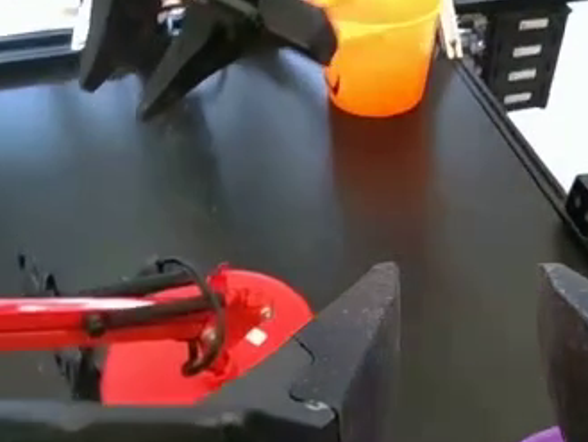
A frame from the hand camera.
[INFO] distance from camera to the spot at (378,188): 54.7 centimetres
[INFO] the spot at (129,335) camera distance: 30.8 centimetres
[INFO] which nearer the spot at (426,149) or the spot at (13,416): The spot at (13,416)
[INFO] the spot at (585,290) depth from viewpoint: 8.3 centimetres
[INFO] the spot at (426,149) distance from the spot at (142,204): 27.8 centimetres
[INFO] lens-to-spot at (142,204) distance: 56.1 centimetres
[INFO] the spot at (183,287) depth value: 33.7 centimetres
